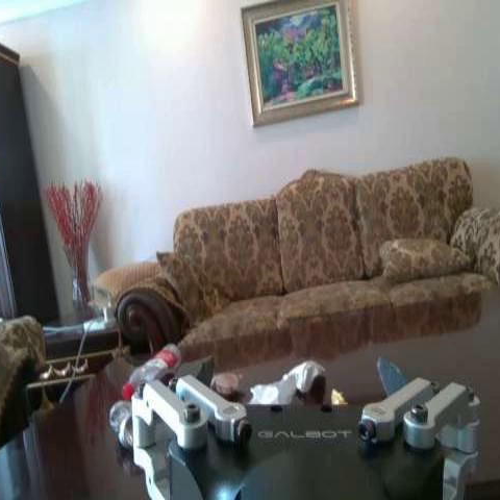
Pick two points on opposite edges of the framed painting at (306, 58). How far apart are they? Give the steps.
Actual size ≈ 76.9 cm
Opposite edges: (248, 65), (352, 53)
Size in the image = √((352 - 248)² + (65 - 53)²) = 105 px
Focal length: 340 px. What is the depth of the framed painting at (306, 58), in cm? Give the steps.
Depth = focal length × actual size / size in the image = 340 × 76.9 / 105 = 249.0 cm
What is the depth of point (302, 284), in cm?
220.9
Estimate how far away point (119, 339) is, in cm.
182.1
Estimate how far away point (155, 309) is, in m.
1.762
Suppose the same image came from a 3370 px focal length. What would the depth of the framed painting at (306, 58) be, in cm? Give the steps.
Depth = focal length × actual size / size in the image = 3370 × 76.9 / 105 = 2468.1 cm
